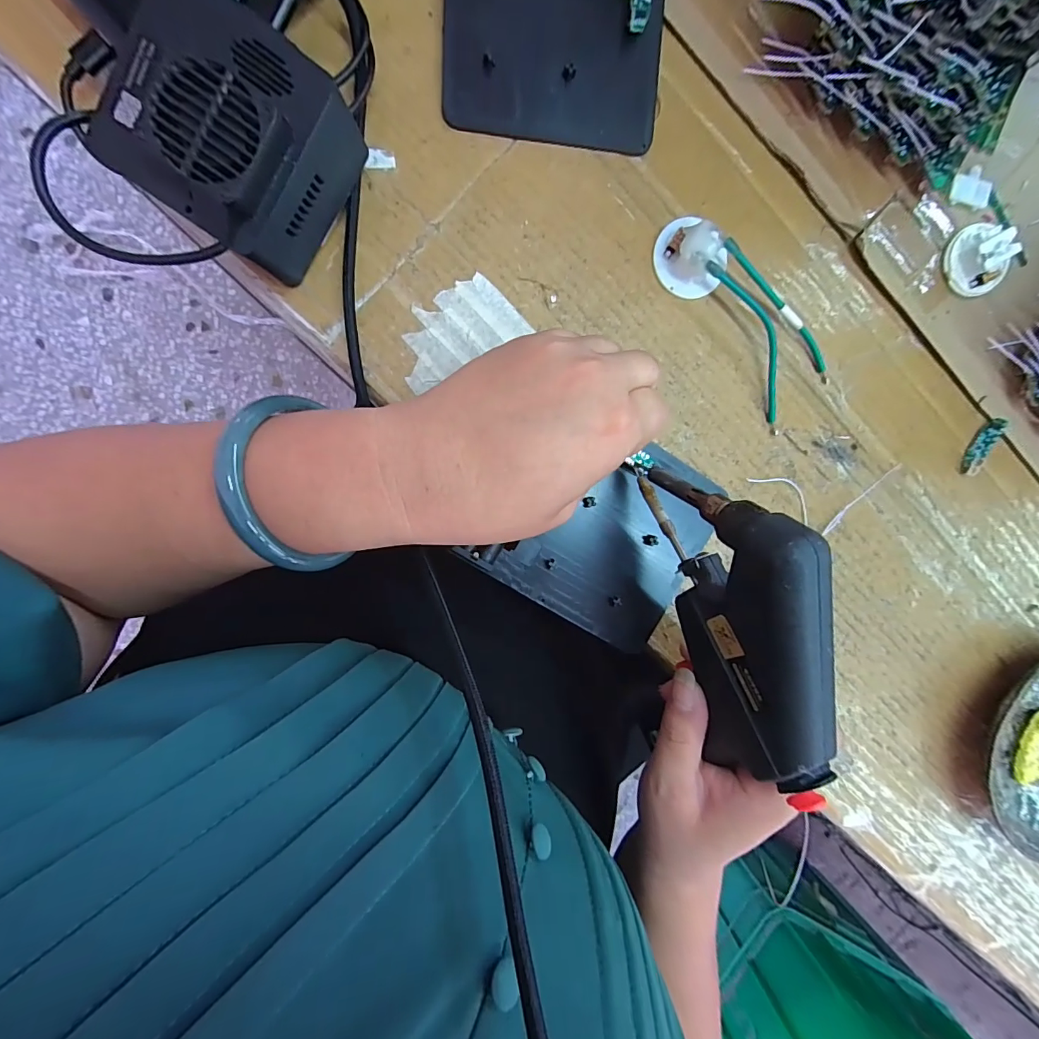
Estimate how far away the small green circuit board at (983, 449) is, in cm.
28.6
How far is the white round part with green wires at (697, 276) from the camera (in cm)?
24.9
